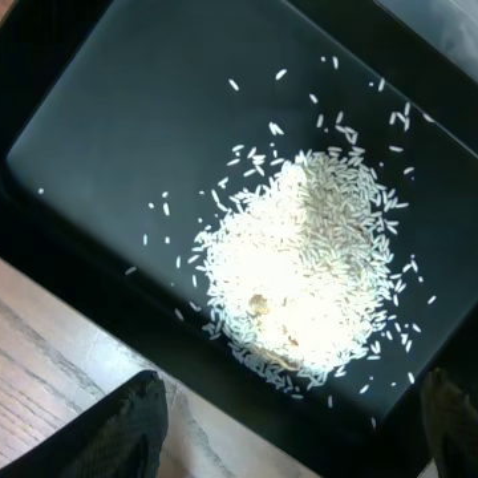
1. Check whether the black tray at x=76, y=133 sits less than 40 centimetres away from the jaw tips.
yes
